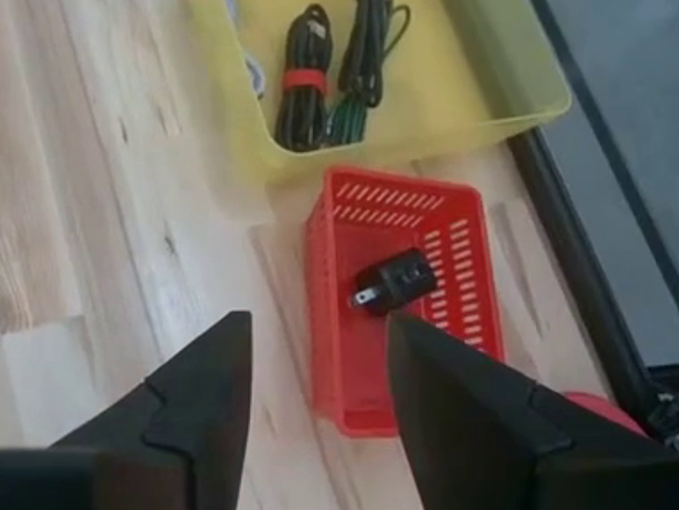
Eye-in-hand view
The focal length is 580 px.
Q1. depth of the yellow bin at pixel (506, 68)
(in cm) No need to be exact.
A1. about 48cm

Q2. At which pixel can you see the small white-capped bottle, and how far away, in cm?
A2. not in the image

